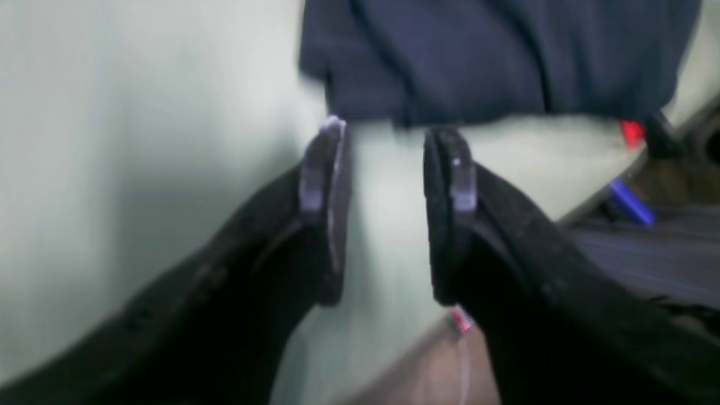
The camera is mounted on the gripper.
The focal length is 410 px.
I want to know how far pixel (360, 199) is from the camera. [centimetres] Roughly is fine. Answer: 20 cm
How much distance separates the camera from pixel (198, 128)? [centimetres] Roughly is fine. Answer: 18 cm
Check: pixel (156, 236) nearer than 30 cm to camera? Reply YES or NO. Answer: YES
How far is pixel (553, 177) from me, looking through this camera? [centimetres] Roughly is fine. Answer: 23 cm
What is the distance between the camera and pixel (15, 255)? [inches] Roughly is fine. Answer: 7 in
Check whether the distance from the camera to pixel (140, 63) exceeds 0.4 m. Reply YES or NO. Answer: NO
